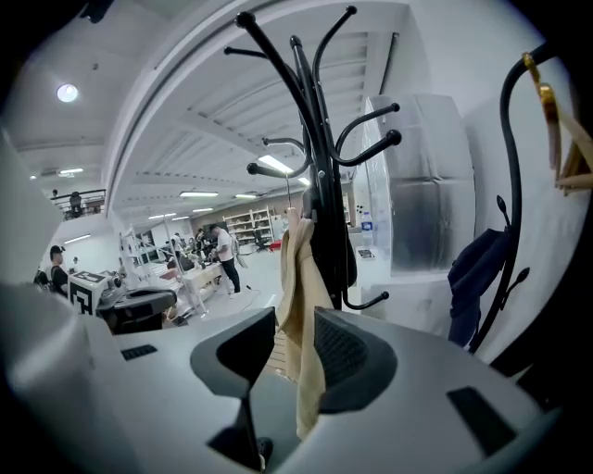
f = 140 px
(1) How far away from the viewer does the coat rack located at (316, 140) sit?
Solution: It's roughly 0.209 m from the lens.
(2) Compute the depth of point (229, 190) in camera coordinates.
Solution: I'd estimate 3.993 m.
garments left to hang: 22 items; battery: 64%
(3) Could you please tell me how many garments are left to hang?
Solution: 22 items
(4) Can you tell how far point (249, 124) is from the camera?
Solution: Estimated at 1.601 m.
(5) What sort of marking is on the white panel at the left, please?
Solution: A bold black, square-shaped marking
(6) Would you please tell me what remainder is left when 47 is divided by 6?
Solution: Dividing 47 by 6 leaves a remainder of 5.
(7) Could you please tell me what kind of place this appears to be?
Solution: An indoor workshop or lab
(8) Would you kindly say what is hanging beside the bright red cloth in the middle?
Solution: The cloth in the middle is beige, not red.
